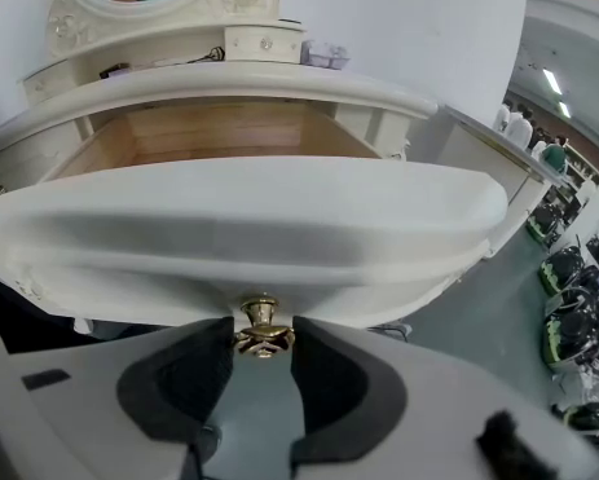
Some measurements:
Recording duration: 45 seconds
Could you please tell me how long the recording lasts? The recording lasts 45 seconds.
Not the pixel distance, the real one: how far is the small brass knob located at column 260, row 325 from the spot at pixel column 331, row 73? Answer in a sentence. The distance of the small brass knob located at column 260, row 325 from the spot at pixel column 331, row 73 is about 23.9 cm.
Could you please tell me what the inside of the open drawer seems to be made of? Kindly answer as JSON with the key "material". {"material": "wood"}
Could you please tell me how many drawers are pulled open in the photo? One drawer is pulled open.
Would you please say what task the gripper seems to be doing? The gripper seems to be opening or closing a drawer of a white dresser by its knob.
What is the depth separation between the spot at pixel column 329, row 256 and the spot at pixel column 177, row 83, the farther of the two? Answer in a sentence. Along the optical axis, the spot at pixel column 177, row 83 is offset behind the spot at pixel column 329, row 256 by 4.0 cm.
